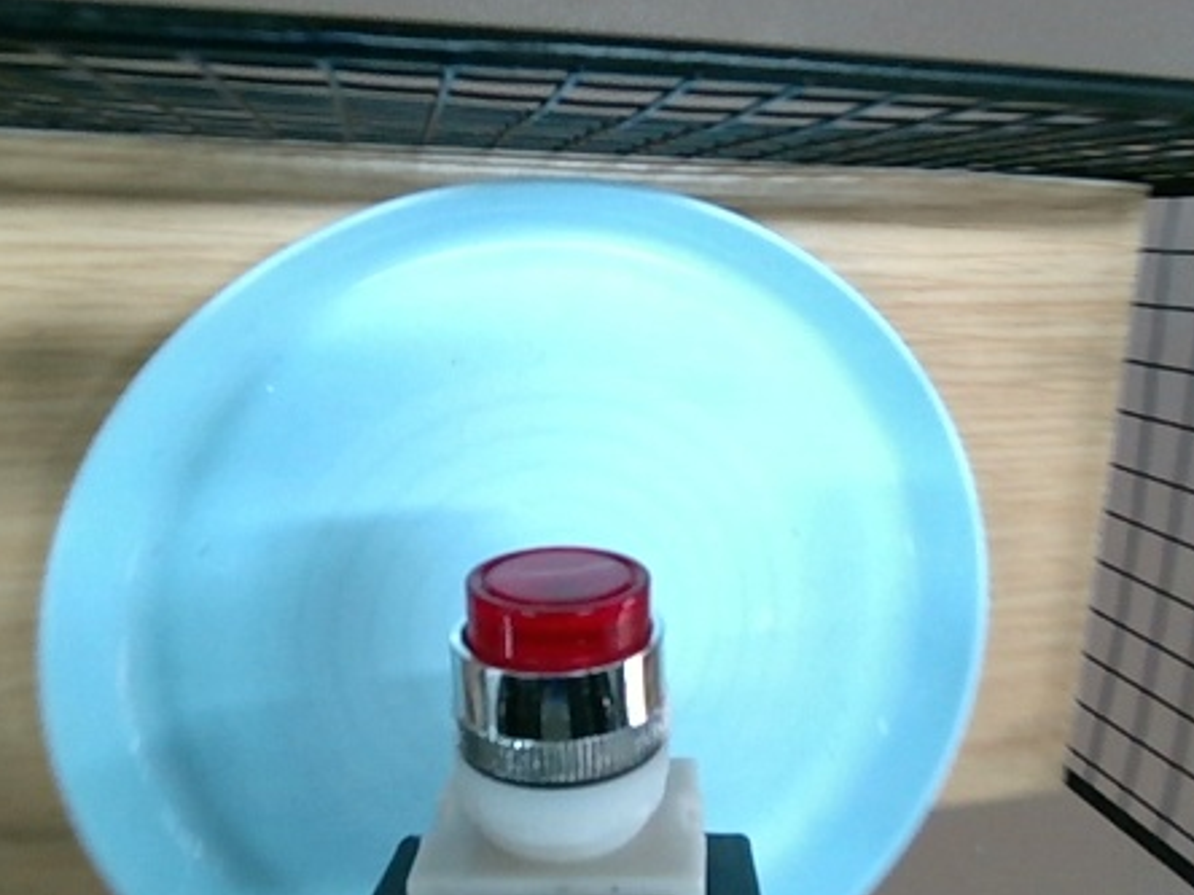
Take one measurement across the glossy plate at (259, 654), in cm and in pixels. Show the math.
Actual size ≈ 18.7 cm
Edges: (38, 620), (983, 527)
Apparent size = √((983 - 38)² + (620 - 527)²) = 950 px
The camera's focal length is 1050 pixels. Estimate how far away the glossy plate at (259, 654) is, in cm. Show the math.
Depth = focal length · actual size / apparent size = 1050 · 18.7 / 950 = 20.7 cm
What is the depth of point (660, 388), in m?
0.214
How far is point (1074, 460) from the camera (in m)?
0.249
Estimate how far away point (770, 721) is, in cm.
23.9
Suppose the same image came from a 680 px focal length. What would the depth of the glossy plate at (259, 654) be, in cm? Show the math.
Depth = focal length · actual size / apparent size = 680 · 18.7 / 950 = 13.4 cm
